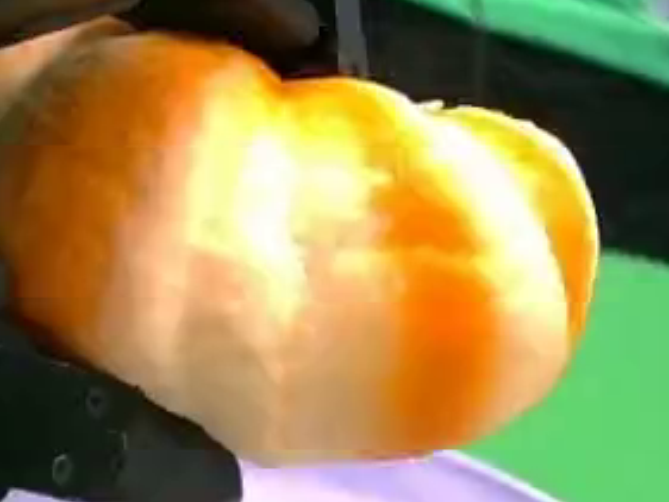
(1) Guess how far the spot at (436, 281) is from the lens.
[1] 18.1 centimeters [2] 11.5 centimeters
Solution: 2
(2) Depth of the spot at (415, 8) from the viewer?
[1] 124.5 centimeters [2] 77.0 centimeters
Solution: 2
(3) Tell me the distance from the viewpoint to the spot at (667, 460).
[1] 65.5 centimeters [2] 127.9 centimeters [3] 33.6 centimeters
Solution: 3
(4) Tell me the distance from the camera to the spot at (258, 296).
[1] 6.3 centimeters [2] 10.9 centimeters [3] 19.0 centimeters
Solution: 2
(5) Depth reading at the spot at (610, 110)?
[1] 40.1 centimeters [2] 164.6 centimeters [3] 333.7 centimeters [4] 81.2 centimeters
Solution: 4
